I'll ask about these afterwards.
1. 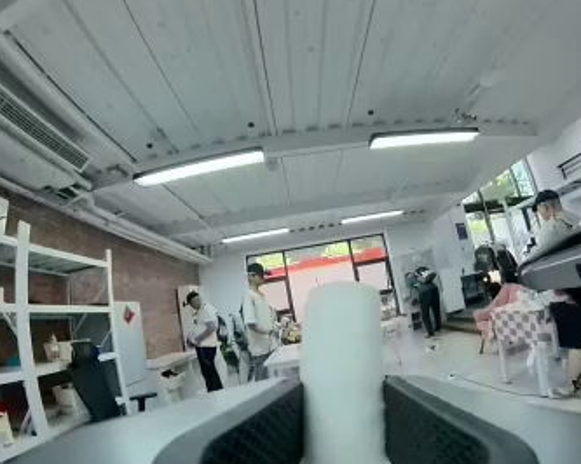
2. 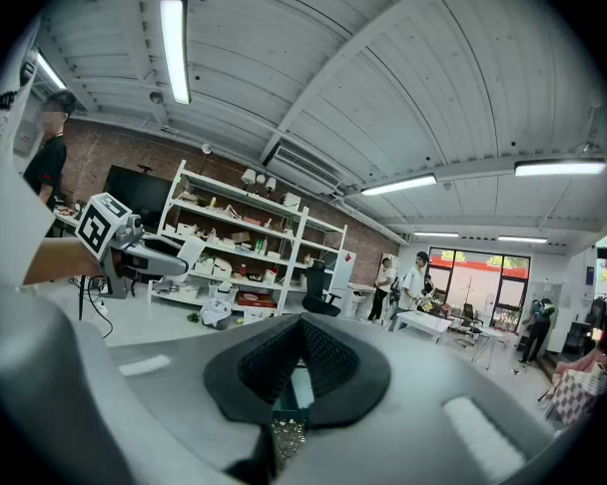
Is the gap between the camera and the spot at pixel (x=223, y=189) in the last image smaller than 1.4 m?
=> No.
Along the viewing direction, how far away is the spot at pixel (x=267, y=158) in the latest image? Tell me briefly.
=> Around 2.54 m.
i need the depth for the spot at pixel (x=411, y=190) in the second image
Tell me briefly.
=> It's roughly 2.40 m from the lens.
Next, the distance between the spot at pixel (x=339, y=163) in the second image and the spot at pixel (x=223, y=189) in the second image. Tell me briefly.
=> Roughly 1.92 m in a straight line.
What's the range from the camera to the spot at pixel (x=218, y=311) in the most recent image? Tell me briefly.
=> Close to 1.62 m.
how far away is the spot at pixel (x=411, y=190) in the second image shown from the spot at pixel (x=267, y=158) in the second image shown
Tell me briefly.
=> approx 2.79 m
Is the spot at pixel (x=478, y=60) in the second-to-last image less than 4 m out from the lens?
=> Yes.
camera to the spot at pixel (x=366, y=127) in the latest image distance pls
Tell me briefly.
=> 1.47 m from the camera.
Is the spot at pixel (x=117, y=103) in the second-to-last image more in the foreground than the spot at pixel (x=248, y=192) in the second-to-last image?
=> Yes.
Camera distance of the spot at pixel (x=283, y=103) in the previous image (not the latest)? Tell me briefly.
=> Its depth is about 2.20 m.
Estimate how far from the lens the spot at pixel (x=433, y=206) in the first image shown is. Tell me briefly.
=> Around 4.64 m.
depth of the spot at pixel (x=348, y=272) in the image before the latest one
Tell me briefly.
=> Its depth is about 4.98 m.
